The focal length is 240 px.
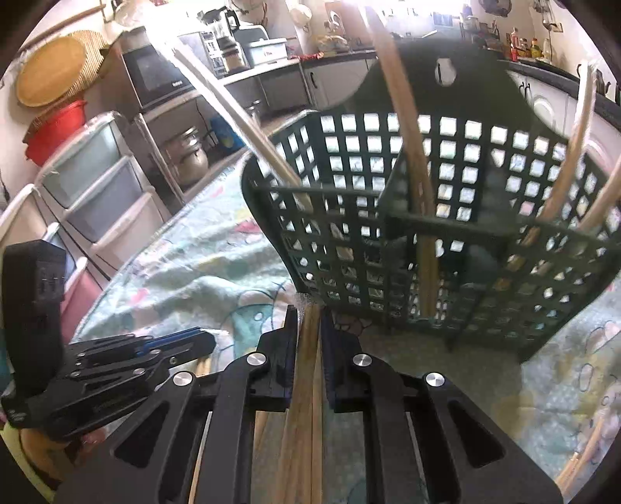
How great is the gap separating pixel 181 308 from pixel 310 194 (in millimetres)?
184

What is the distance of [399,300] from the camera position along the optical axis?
0.125 m

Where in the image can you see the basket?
(446, 216)

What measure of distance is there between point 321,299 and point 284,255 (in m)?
0.048

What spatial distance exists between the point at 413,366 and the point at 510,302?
0.072 meters

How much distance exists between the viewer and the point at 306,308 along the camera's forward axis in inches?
6.68

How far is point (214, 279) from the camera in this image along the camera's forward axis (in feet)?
0.708

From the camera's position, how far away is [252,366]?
7.4cm

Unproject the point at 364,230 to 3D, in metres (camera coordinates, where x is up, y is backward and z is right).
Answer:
(0.011, -0.102, 0.024)

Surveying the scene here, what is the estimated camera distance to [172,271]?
0.250 metres

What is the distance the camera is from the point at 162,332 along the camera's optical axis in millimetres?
191

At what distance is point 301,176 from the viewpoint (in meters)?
0.139

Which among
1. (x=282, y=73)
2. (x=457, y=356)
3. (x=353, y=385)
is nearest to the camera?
(x=353, y=385)

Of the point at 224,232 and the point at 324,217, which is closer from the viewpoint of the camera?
the point at 324,217

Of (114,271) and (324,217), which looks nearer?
(324,217)

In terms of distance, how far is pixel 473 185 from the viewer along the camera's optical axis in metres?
0.114

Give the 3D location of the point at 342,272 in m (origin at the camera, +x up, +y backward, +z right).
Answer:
(-0.010, -0.132, 0.019)

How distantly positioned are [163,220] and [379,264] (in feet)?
2.949
